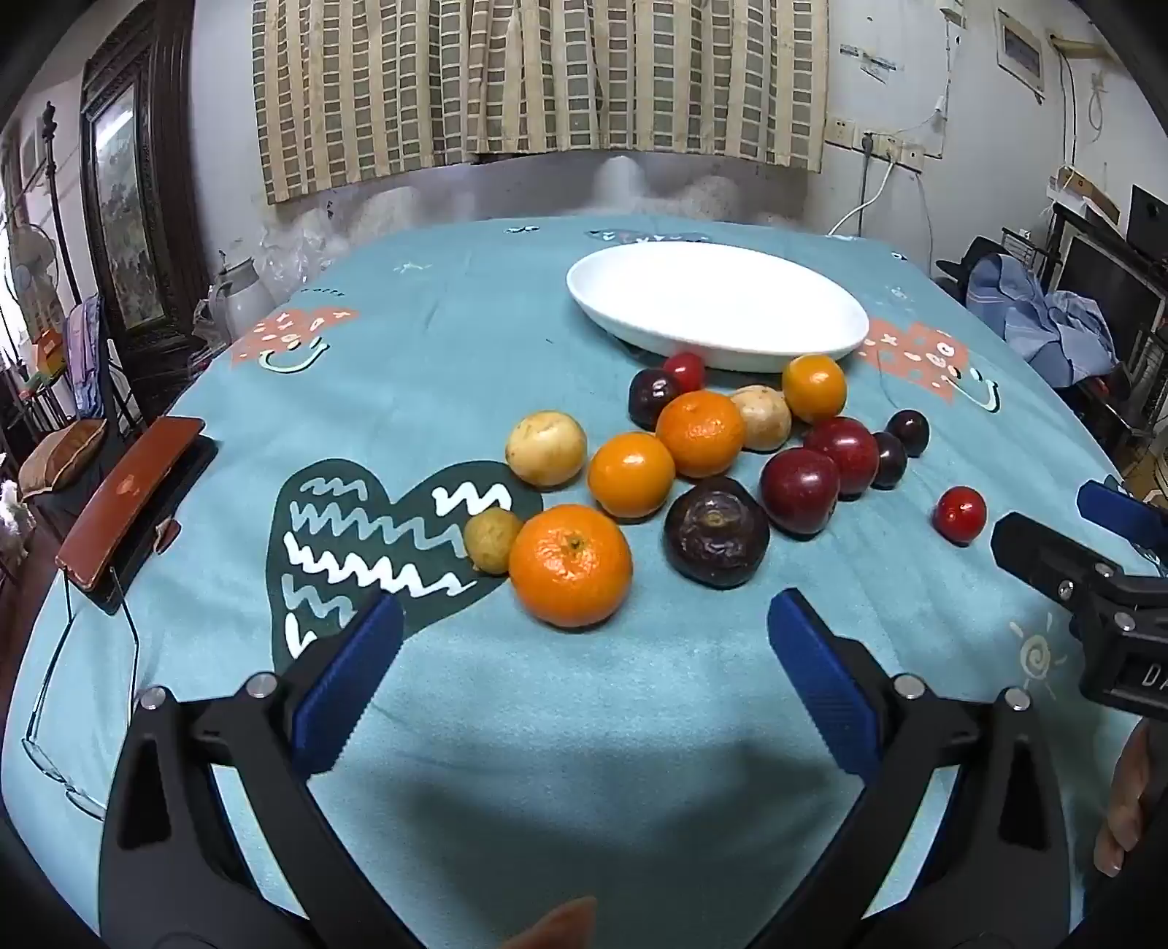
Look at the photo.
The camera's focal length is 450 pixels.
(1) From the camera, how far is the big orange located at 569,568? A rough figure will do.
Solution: 15 cm
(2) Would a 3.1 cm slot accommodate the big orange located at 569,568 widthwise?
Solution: no
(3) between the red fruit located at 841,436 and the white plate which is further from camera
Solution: the white plate
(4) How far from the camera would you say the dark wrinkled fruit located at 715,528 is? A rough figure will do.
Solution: 18 cm
